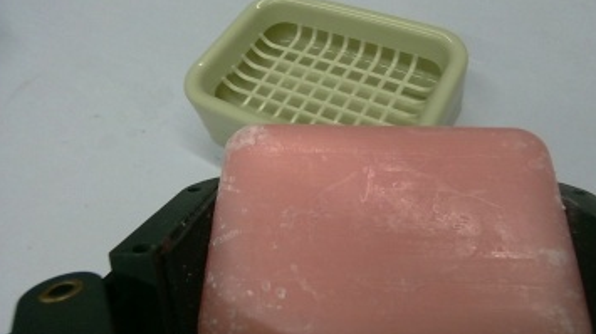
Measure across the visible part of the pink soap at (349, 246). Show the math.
True size ≈ 7.0 cm
Opposite edges: (211, 245), (570, 249)
Size in the image = sqrt((570 - 211)^2 + (249 - 245)^2) = 359 px
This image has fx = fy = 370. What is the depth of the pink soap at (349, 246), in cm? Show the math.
Depth = focal length * true size / size in the image = 370 * 7.0 / 359 = 7.2 cm
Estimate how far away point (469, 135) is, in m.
0.080
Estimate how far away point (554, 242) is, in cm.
7.0
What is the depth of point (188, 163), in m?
0.191
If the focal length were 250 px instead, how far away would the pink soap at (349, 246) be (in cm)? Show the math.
Depth = focal length * true size / size in the image = 250 * 7.0 / 359 = 4.9 cm
